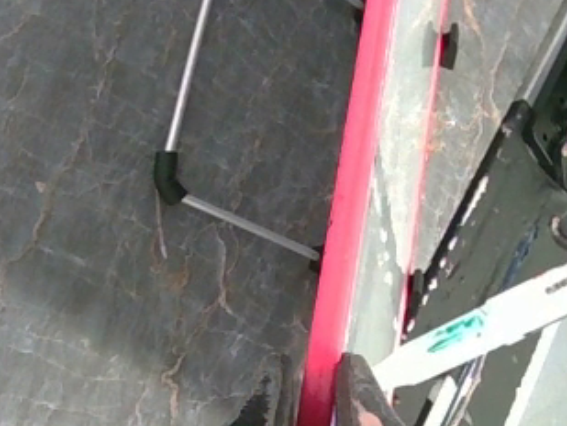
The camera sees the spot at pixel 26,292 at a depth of 33.8 centimeters.
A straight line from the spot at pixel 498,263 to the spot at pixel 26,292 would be 32.8 centimeters long.
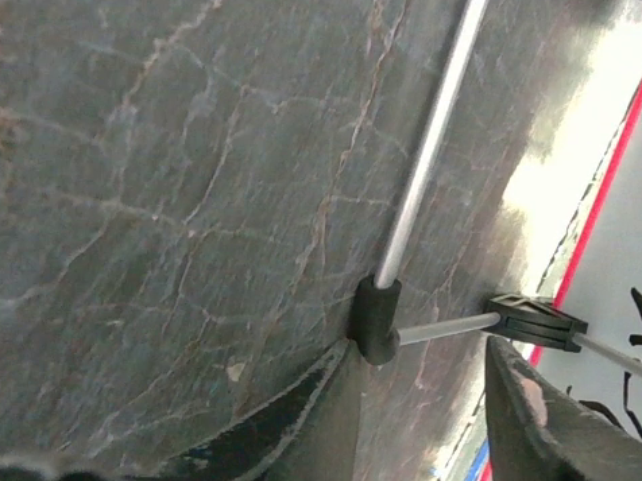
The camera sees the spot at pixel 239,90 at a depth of 9.1 centimeters.
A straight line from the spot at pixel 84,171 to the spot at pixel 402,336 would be 11.5 centimeters long.
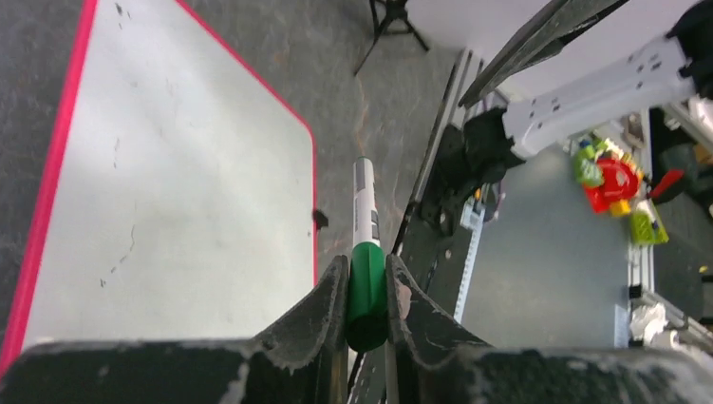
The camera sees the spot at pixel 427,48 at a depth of 75.1 centimeters.
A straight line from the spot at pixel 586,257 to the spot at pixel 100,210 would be 79.1 centimeters long.
